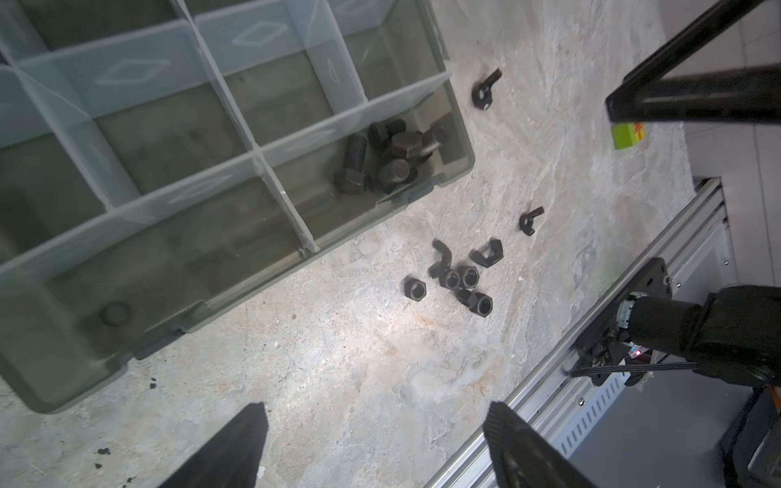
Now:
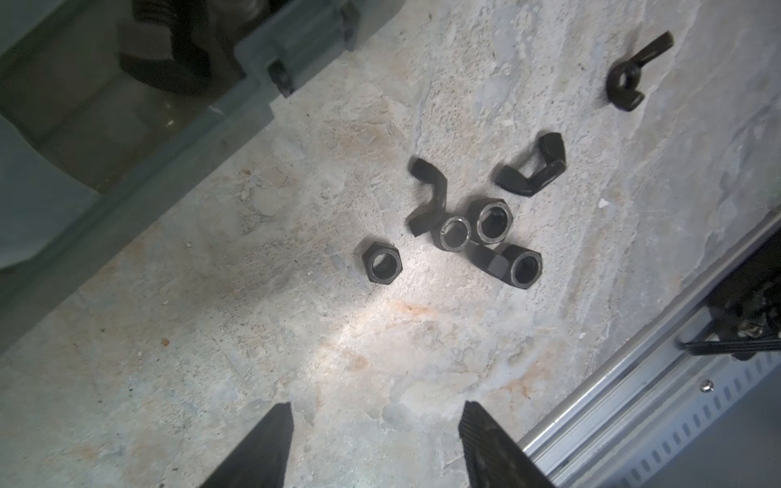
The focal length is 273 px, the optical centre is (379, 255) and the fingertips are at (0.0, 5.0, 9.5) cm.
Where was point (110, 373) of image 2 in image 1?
[257, 331]
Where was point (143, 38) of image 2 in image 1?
[355, 176]
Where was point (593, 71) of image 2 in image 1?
[513, 215]
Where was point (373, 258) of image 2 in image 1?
[412, 285]
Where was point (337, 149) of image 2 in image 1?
[401, 228]
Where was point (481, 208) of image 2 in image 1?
[465, 269]
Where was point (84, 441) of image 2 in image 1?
[224, 377]
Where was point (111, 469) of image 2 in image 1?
[231, 403]
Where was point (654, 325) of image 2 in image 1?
[550, 356]
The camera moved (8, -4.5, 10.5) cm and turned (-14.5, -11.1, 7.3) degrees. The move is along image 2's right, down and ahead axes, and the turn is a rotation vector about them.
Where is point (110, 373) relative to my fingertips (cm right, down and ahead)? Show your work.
In image 1: (257, 331)
Lens distortion: small
Corrected for the turn = (257, 331) rotated by (14.5, 11.1, -7.3) degrees = (325, 268)
Disparity in x = 325 - 110 = 215 px
Pixels from centre = 325 - 379 = -54 px
Depth = (focal length * move right - pixels from centre * move ahead) / disparity = (273 * 8 - (-54) * 10.5) / 215 = (2184 - (-567)) / 215 = 2751 / 215 = 12.8 cm
Right of the camera: about -12.7 cm
Down from the camera: about 5.1 cm
Offset = (right, down, depth) - fingertips = (-12.7, 5.1, 12.8) - (0.0, 5.0, 9.5) = (-12.7, 0.1, 3.3) cm
Between the fingers? no
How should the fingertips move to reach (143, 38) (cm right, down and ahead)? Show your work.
In image 1: (355, 176)
Lens distortion: small
Corrected for the turn = (355, 176) rotated by (14.5, 11.1, -7.3) degrees = (393, 94)
Disparity in x = 393 - 143 = 250 px
Pixels from centre = 393 - 379 = 14 px
Depth = (focal length * move right - pixels from centre * move ahead) / disparity = (273 * 8 - 14 * 10.5) / 250 = (2184 - 147) / 250 = 2037 / 250 = 8.1 cm
Right of the camera: about -7.0 cm
Down from the camera: about -6.1 cm
Offset = (right, down, depth) - fingertips = (-7.0, -6.1, 8.1) - (0.0, 5.0, 9.5) = (-7.0, -11.1, -1.4) cm
Between the fingers? no
